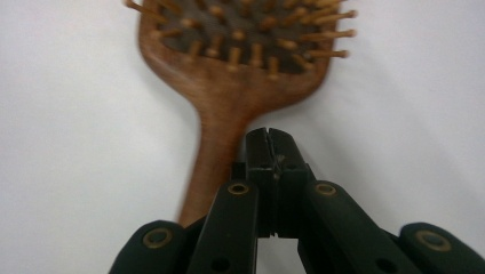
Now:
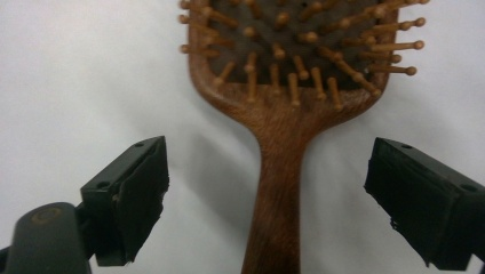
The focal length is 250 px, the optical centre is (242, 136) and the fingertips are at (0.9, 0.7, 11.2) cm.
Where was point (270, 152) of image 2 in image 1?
[210, 125]
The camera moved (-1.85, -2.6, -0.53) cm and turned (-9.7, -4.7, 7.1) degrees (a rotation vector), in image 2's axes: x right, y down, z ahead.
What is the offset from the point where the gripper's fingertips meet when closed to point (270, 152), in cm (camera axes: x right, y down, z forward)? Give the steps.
Match in image 1: (210, 125)
Lens distortion: small
With the camera's turn undone = (210, 125) rotated by (9.7, 4.7, -7.1) degrees = (226, 85)
Shift in y = 85 - 152 = -67 px
Pixels from centre = 85 - 136 = -51 px
Depth = (focal length * move down - pixels from centre * move ahead) / shift = (250 * (-2.6) - (-51) * (-0.53)) / (-67) = (-650 - 27.03) / (-67) = -677.03 / (-67) = 10.1 cm
Right of the camera = (x - centre x) * depth / focal length = (270 - 242) * 10.1 / 250 = 1.1 cm
Down from the camera = (y - centre y) * depth / focal length = (152 - 136) * 10.1 / 250 = 0.6 cm
Offset = (right, down, depth) - fingertips = (1.1, 0.6, 10.1) - (0.9, 0.7, 11.2) = (0.2, -0.1, -1.1) cm
Between the fingers? yes
